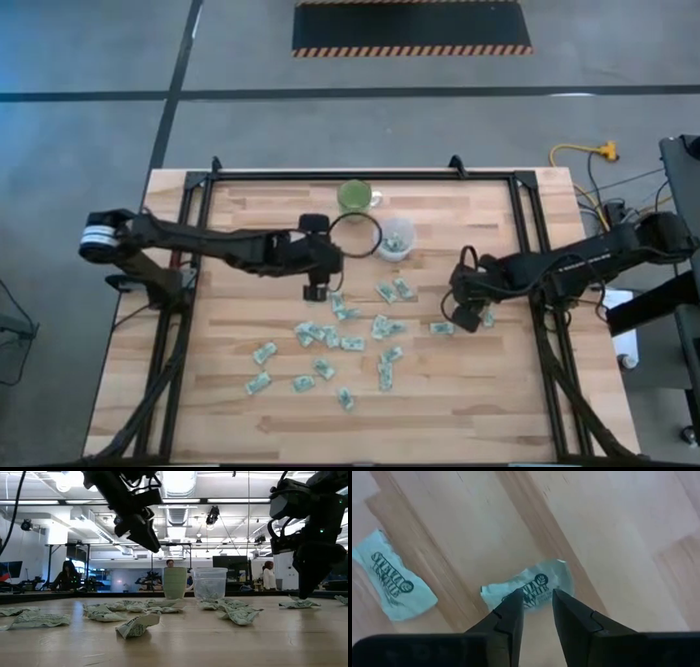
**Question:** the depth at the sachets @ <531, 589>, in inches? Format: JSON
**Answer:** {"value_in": 4.4}

